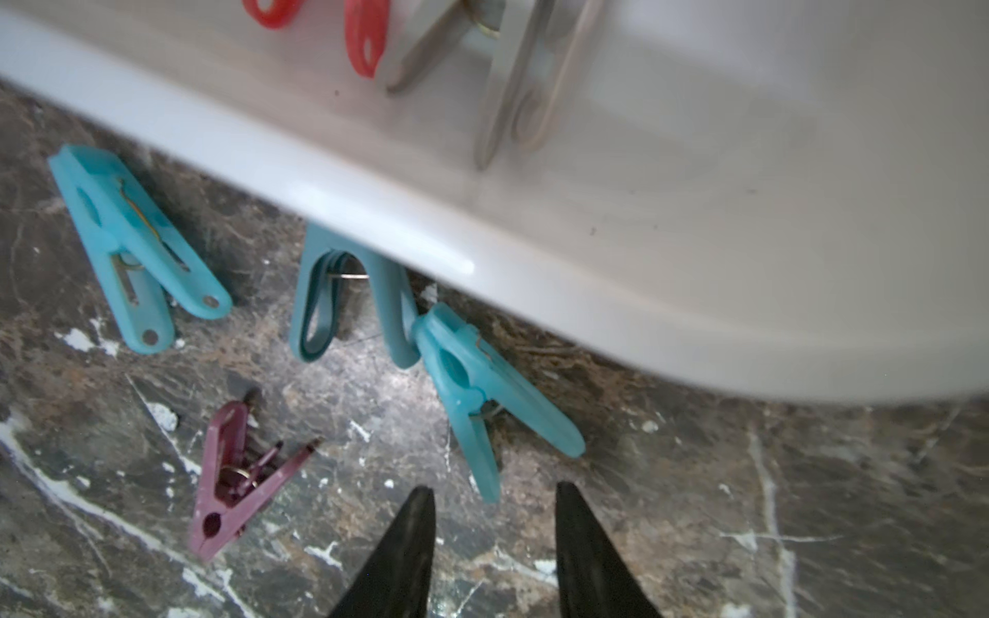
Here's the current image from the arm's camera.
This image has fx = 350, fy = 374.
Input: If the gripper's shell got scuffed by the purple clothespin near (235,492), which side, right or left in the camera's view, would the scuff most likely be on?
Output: left
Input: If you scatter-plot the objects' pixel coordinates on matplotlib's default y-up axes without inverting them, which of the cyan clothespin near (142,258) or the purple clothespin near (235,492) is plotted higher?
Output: the purple clothespin
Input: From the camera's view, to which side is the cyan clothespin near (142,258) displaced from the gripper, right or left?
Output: left
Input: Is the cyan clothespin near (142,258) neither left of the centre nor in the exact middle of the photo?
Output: no
